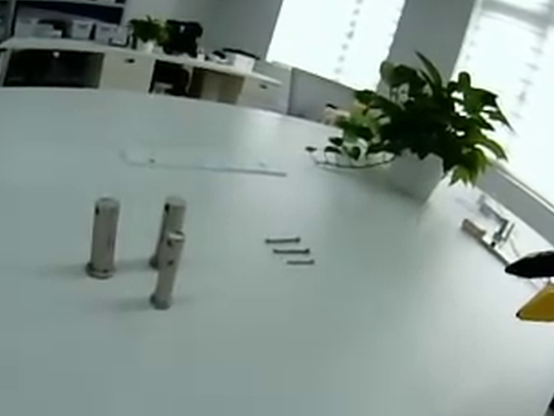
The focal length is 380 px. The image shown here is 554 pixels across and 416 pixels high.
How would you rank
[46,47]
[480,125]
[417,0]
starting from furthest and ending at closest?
[417,0] → [46,47] → [480,125]

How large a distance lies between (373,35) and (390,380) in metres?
3.47

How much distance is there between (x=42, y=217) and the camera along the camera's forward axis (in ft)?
1.09

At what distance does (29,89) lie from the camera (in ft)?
2.73

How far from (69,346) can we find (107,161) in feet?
1.16

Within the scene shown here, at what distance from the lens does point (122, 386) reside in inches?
7.91

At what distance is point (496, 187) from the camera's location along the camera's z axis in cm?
225.5

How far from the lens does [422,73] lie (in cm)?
88.4

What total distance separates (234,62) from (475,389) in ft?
12.87

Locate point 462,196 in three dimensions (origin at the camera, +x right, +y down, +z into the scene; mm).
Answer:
(734, -76, 1391)

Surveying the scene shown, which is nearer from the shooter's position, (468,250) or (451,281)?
(451,281)

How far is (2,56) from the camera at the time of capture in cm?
225.9

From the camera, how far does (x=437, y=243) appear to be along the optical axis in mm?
700

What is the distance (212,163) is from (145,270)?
0.34 m

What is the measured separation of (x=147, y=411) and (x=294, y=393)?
107 mm

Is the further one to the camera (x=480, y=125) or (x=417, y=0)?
(x=417, y=0)

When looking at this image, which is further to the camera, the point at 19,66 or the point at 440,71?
the point at 19,66

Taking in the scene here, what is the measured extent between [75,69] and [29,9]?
149.4cm

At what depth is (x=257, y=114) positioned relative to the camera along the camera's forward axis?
1254 millimetres

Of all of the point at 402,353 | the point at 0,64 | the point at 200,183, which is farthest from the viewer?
the point at 0,64

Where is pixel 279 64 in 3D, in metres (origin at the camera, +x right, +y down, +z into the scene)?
(0.091, -1.624, 4.127)

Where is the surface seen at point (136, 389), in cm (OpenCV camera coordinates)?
(-8.4, 11.0, 20.3)

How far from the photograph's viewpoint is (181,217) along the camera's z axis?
312 millimetres
